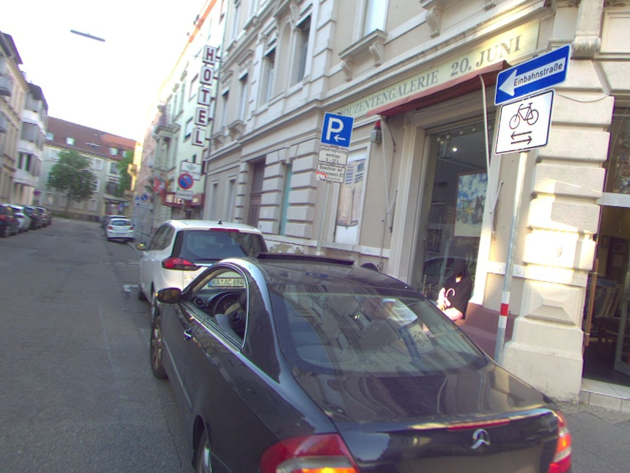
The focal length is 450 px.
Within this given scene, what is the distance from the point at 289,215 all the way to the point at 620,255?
963 centimetres

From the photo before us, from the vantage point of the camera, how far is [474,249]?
401 inches

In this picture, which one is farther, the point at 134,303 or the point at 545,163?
the point at 134,303

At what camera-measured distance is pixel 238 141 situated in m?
17.0

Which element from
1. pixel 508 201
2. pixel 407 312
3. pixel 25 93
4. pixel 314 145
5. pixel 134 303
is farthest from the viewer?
pixel 25 93

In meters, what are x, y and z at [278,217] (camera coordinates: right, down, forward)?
(-1.03, -0.53, 13.24)

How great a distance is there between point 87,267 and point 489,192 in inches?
487

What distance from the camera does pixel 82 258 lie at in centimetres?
1665

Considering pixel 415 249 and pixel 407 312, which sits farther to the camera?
pixel 415 249

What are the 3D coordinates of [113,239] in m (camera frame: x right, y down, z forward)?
(-13.18, 0.17, 30.13)

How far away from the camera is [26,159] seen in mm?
45796

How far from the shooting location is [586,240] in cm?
515

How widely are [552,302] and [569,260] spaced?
0.52 m

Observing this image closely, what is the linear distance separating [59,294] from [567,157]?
8.87 meters

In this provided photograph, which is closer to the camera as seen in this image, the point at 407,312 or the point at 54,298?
the point at 407,312

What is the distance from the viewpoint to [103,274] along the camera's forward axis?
512 inches

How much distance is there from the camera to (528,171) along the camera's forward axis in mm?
5641

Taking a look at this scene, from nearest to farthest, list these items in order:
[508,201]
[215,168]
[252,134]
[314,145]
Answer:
[508,201] < [314,145] < [252,134] < [215,168]

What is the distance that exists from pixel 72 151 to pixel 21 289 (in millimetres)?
80235

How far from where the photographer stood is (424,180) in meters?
7.92

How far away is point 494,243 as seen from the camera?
19.6 feet

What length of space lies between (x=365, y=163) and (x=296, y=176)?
9.68 ft

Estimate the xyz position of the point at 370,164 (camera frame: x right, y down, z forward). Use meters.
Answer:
(1.14, -1.38, 9.06)
